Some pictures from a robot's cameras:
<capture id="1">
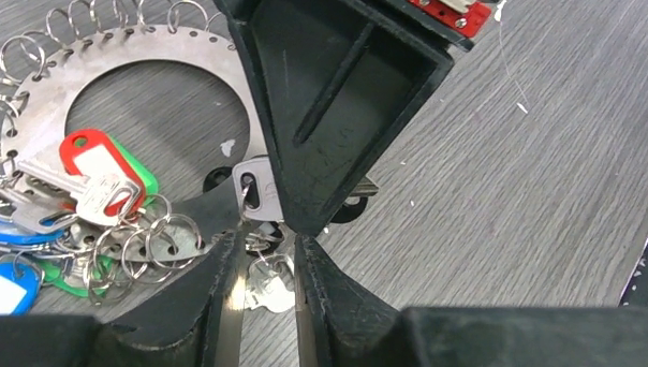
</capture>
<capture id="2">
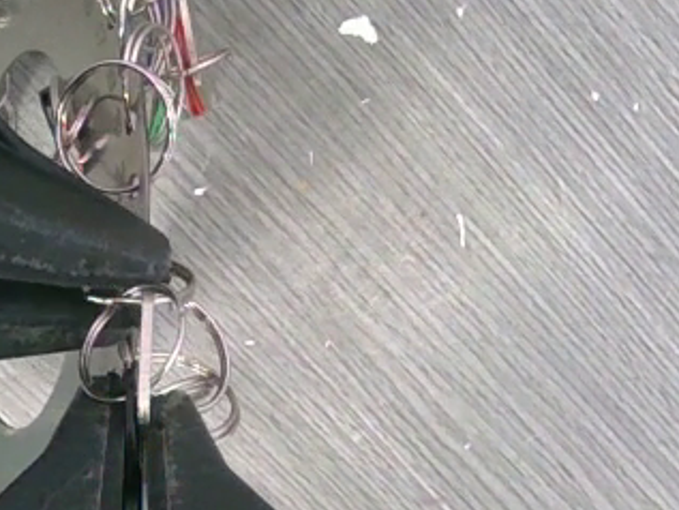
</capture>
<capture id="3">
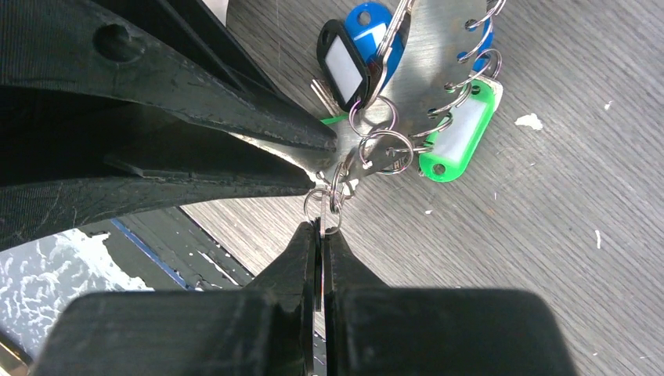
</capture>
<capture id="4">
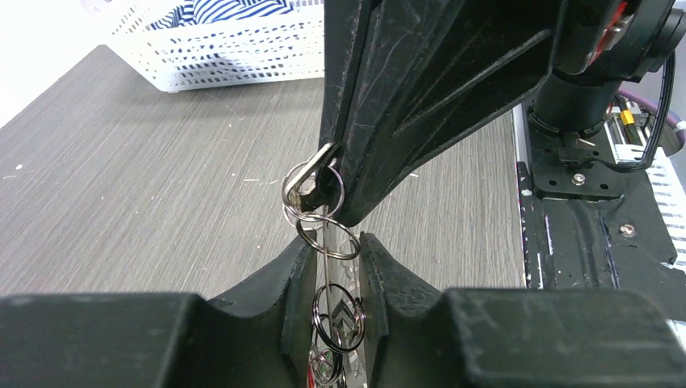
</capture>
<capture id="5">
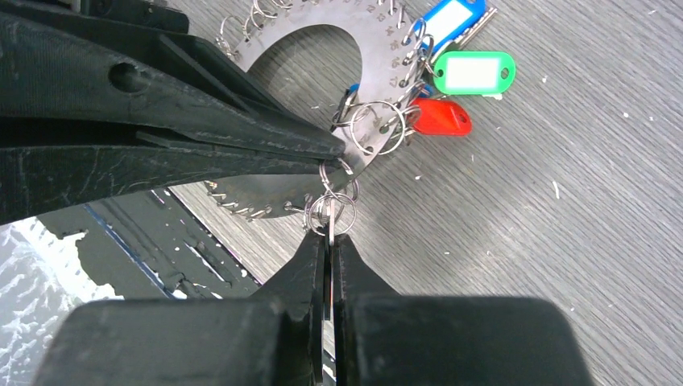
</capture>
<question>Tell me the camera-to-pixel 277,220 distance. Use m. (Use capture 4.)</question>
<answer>0.336 meters</answer>
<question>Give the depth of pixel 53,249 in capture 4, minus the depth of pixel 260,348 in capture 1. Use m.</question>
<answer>0.169 meters</answer>
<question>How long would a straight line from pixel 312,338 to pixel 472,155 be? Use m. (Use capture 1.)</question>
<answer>0.211 meters</answer>
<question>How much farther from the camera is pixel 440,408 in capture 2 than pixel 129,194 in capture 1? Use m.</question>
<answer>0.114 meters</answer>
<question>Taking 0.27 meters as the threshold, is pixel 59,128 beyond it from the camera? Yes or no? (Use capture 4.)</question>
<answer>Yes</answer>
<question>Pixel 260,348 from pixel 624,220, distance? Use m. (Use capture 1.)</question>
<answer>0.215 meters</answer>
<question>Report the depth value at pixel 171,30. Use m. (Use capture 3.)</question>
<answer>0.102 meters</answer>
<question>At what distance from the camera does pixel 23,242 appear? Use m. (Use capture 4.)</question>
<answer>0.364 meters</answer>
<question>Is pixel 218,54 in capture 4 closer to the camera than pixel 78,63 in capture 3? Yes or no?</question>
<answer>No</answer>
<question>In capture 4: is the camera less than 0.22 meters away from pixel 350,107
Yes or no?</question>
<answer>Yes</answer>
